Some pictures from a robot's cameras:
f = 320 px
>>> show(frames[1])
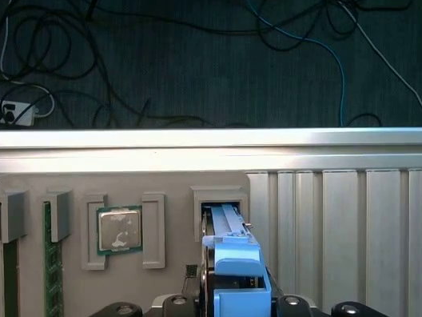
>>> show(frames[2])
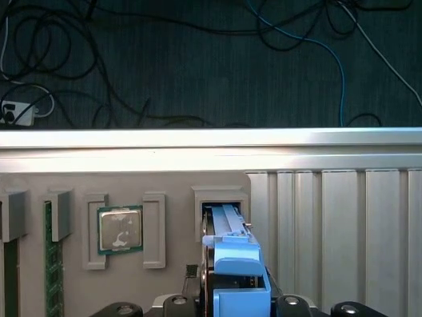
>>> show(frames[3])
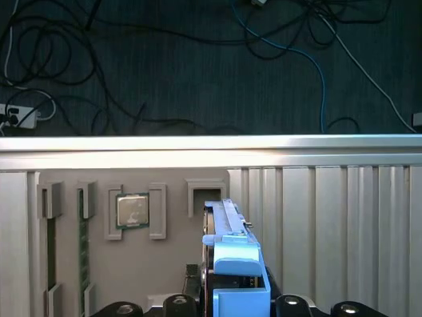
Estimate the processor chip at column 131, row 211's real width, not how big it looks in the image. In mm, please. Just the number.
34
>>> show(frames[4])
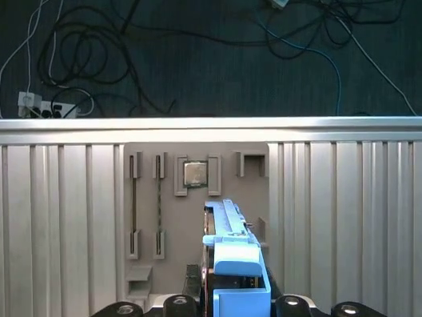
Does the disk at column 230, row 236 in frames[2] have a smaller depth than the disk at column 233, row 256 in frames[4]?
no
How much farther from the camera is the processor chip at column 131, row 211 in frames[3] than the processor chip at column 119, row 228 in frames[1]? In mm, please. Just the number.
90
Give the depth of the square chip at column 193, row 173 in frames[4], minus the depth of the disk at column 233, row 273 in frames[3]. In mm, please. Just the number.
328
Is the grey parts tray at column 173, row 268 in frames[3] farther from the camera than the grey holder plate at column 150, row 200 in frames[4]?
no
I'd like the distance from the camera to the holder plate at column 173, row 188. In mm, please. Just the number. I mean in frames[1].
260
